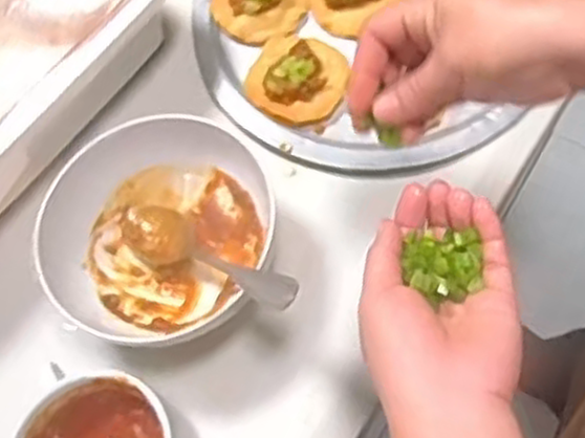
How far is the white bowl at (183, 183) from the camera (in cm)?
55.5
